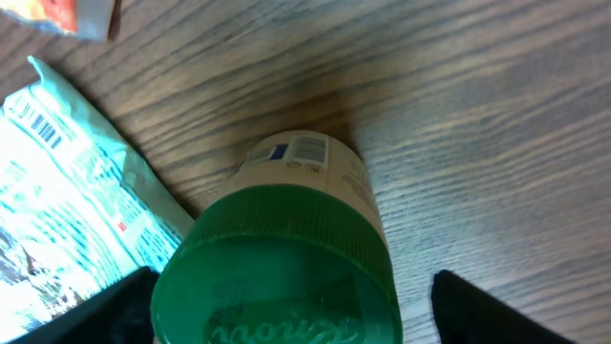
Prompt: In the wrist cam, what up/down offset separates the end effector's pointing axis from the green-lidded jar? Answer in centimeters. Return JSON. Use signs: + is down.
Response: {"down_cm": -2.1}

